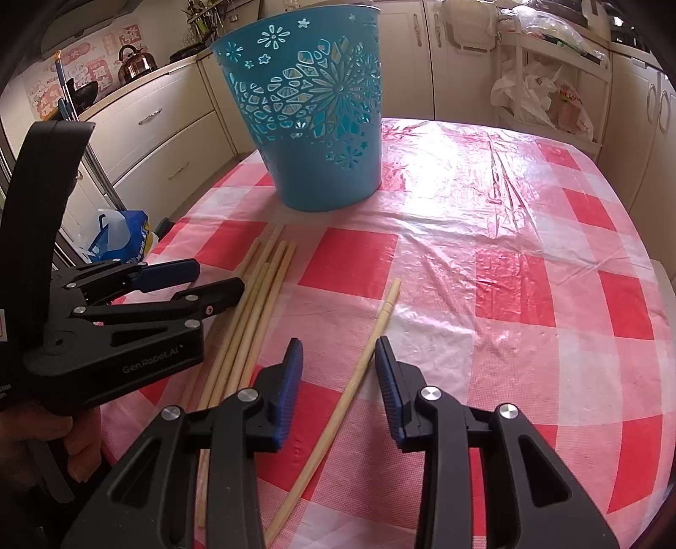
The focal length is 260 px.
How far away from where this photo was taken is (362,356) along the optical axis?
0.418ft

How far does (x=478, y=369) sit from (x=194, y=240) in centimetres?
25.1

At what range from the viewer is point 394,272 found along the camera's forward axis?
0.521 ft

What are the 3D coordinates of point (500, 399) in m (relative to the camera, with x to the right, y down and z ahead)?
(0.077, 0.056, 0.098)

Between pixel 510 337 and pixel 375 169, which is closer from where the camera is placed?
pixel 510 337

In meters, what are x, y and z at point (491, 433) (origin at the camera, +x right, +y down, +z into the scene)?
(0.046, 0.045, 0.059)

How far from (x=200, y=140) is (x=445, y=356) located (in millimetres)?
1452

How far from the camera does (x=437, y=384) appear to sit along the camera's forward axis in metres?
0.11

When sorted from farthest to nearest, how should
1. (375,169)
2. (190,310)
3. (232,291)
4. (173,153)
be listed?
(173,153)
(375,169)
(232,291)
(190,310)

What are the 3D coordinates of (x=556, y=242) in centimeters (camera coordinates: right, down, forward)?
(16.5, -3.1, 14.5)

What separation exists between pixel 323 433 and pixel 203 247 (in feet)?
0.61

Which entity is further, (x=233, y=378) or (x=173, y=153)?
(x=173, y=153)

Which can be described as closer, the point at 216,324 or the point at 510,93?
the point at 216,324

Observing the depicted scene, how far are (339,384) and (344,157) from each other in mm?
149

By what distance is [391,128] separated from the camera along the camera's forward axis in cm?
30.6

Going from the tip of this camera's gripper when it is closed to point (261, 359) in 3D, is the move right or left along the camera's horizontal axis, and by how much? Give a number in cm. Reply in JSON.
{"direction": "left", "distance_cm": 4.5}

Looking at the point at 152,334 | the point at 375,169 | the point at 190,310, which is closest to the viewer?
the point at 152,334

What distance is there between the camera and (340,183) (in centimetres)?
19.0

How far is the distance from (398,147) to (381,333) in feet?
0.76

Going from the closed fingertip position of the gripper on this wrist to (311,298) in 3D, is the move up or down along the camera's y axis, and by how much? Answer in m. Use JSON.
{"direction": "up", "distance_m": 0.027}

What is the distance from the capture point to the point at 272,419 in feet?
0.22

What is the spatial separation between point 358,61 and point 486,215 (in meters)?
0.14

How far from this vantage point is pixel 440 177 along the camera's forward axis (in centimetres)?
21.6

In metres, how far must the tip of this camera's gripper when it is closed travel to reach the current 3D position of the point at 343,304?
0.03

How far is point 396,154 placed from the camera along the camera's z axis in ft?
0.84

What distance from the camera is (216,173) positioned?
1.25 metres

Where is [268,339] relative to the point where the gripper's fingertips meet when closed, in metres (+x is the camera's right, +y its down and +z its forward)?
(-0.043, -0.004, 0.015)
